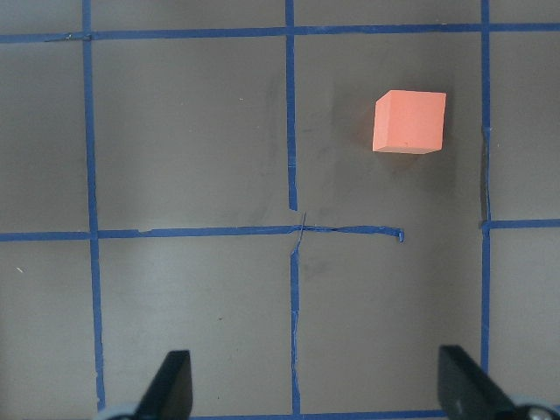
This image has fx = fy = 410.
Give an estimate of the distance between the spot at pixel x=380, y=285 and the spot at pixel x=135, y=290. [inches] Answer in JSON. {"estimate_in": 11.9}
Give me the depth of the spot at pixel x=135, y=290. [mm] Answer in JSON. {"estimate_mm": 501}
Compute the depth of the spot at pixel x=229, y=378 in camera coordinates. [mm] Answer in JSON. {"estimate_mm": 508}
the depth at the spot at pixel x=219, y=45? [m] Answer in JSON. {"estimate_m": 0.484}
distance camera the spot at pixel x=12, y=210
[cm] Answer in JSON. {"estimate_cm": 49.4}
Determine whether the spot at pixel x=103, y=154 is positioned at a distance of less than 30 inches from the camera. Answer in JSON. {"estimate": true}
